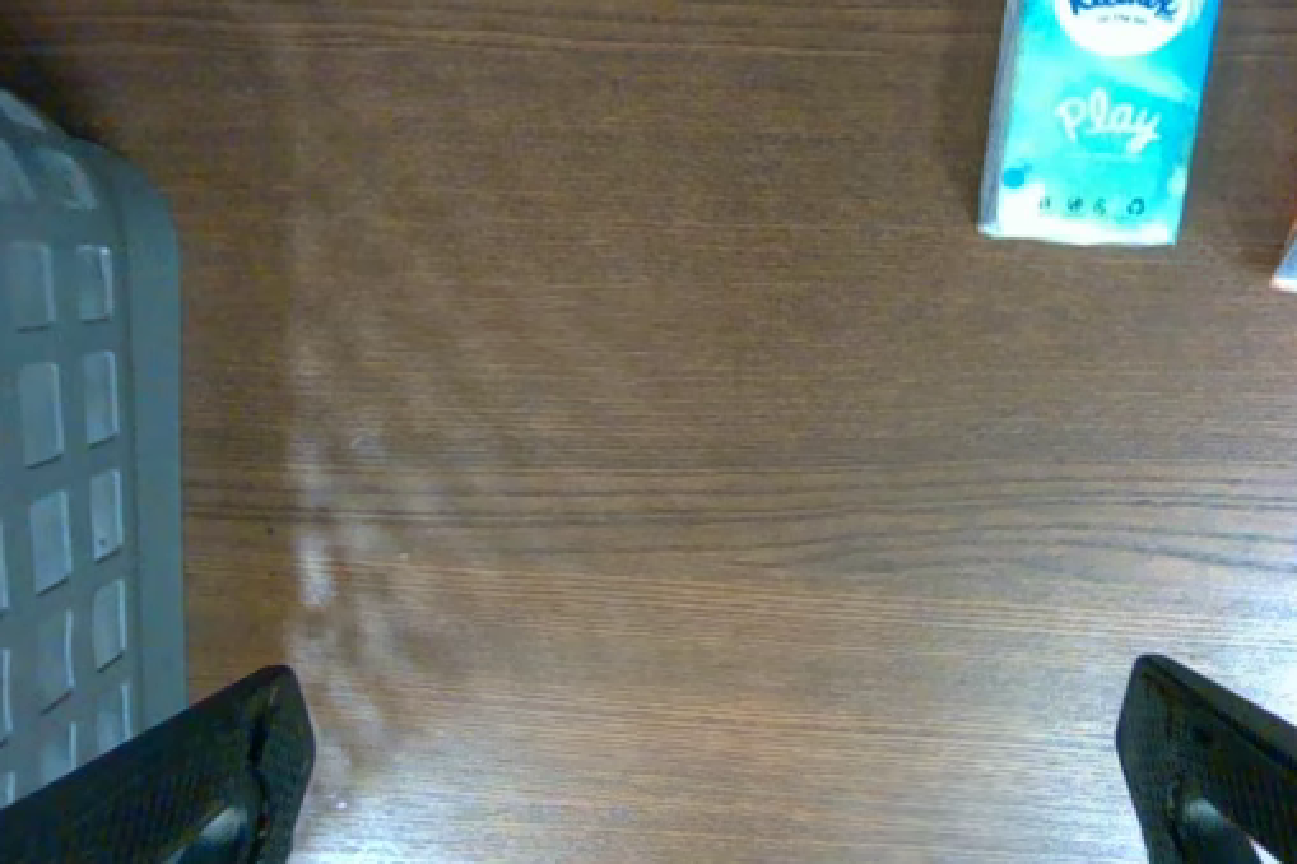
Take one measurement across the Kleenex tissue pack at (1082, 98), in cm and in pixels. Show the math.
Actual span ≈ 5.6 cm
Endpoints: (996, 88), (1199, 113)
Span in pixels = √((1199 − 996)² + (113 − 88)²) = 205 px
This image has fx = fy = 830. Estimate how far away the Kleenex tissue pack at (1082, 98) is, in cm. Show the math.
Distance = focal length × actual span / span in pixels = 830 × 5.6 / 205 = 22.7 cm
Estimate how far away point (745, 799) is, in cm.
30.9
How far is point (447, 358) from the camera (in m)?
0.288
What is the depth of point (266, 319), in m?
0.291
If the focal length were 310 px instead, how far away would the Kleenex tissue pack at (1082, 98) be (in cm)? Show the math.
Distance = focal length × actual span / span in pixels = 310 × 5.6 / 205 = 8.5 cm
